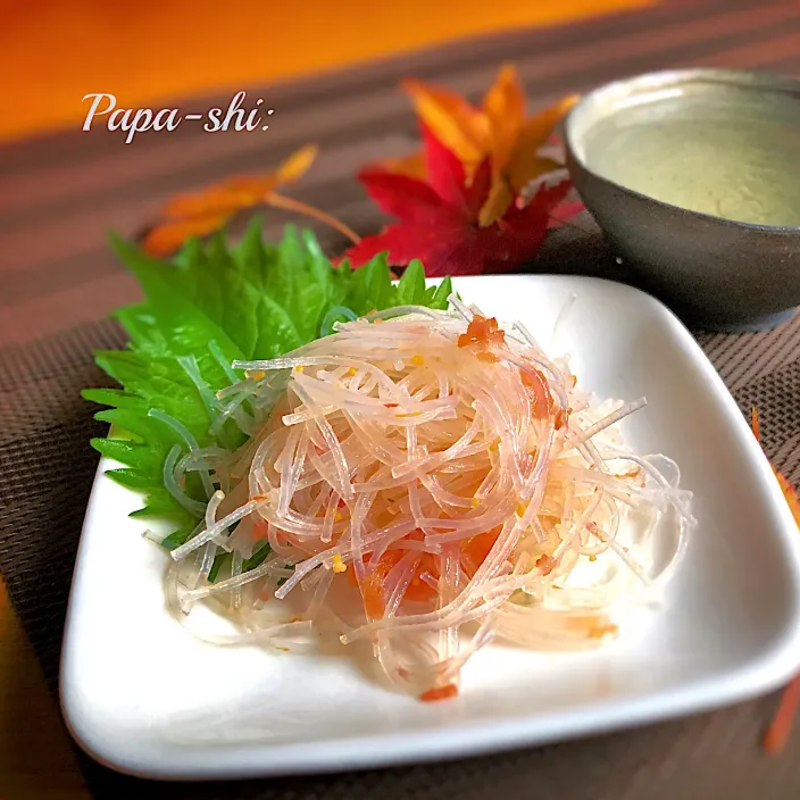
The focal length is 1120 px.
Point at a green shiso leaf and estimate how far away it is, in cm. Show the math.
Location: (219, 333)
Opposite edges: (93, 446), (383, 255)
Size in pixels = sqrt((383 - 93)^2 + (446 - 255)^2) = 347 px
Physical size ≈ 7.4 cm
Depth = focal length * physical size / size in pixels = 1120 * 7.4 / 347 = 23.9 cm
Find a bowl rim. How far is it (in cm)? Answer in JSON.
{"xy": [766, 85], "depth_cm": 27.3}
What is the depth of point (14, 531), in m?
0.220
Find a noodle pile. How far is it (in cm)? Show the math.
Location: (423, 501)
Opposite edges: (173, 492), (686, 501)
Size in pixels = sqrt((686 - 173)^2 + (501 - 492)^2) = 513 px
Physical size ≈ 9.7 cm
Depth = focal length * physical size / size in pixels = 1120 * 9.7 / 513 = 21.2 cm
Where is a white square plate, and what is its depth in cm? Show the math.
Location: (503, 691)
Opposite edges: (72, 725), (782, 498)
Size in pixels = sqrt((782 - 72)^2 + (725 - 498)^2) = 745 px
Physical size ≈ 12.7 cm
Depth = focal length * physical size / size in pixels = 1120 * 12.7 / 745 = 19.1 cm
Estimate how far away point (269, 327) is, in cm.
24.0
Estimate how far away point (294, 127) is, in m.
0.355
